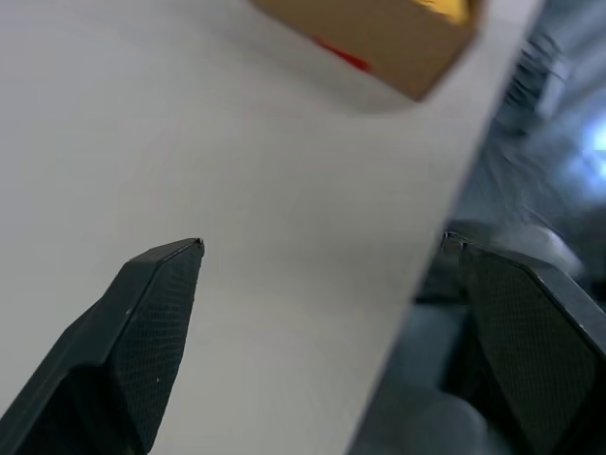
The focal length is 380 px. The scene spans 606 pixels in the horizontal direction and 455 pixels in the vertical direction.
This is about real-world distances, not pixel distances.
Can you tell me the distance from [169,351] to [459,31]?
262mm

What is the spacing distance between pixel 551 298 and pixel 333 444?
0.428 feet

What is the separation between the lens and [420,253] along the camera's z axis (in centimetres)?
22.4

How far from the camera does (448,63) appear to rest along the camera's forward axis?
0.860 feet

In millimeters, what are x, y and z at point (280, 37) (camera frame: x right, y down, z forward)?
(-16, -136, 271)

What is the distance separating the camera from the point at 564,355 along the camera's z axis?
6.3 centimetres

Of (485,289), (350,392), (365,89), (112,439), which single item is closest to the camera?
(112,439)

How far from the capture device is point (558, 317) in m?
0.07

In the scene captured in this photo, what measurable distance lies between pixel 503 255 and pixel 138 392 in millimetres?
79

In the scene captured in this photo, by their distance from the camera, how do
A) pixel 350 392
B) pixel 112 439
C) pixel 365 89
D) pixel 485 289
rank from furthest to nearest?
1. pixel 365 89
2. pixel 350 392
3. pixel 485 289
4. pixel 112 439

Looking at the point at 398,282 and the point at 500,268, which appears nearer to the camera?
the point at 500,268

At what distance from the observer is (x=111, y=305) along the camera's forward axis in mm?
65

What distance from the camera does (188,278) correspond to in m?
0.09

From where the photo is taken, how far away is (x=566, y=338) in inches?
2.48

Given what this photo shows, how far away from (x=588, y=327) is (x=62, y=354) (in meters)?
0.08

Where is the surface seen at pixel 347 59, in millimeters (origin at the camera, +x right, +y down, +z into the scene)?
(32, -124, 280)

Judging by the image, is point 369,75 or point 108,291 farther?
point 369,75

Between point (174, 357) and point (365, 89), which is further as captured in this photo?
point (365, 89)

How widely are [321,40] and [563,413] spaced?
273mm

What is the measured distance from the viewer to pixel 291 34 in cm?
27.5

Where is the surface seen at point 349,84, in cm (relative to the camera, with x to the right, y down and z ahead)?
(3.3, -10.2, 27.1)

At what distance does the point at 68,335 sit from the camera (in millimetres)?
61

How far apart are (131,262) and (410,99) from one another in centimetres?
25.8
